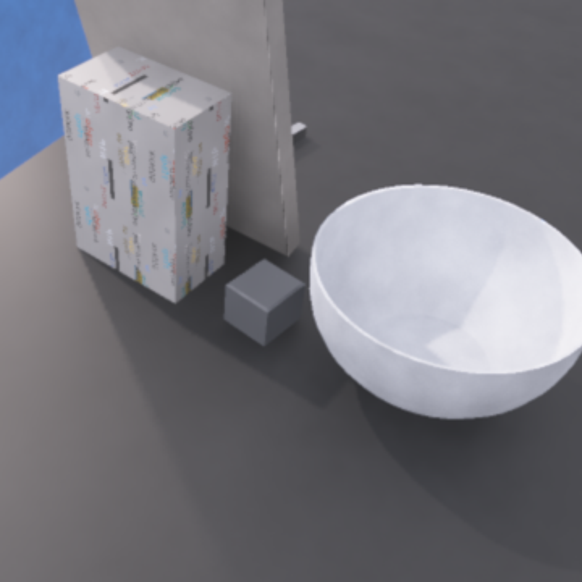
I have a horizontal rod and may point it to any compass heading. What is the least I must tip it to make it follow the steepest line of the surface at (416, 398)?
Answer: 74°
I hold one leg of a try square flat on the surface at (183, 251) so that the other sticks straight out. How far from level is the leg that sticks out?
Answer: 0°
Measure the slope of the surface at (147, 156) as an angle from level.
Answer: 90°
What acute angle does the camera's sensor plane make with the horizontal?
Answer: 48°
